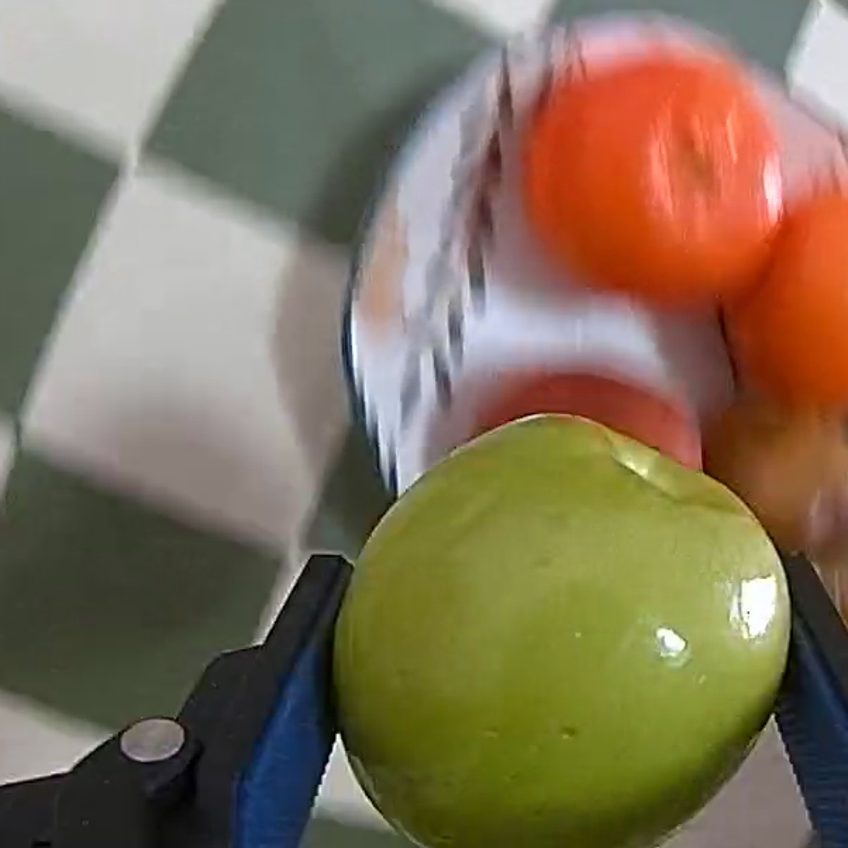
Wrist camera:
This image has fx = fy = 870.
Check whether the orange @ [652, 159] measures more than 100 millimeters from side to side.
No.
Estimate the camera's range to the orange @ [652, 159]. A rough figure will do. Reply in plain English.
It's roughly 185 millimeters from the lens.
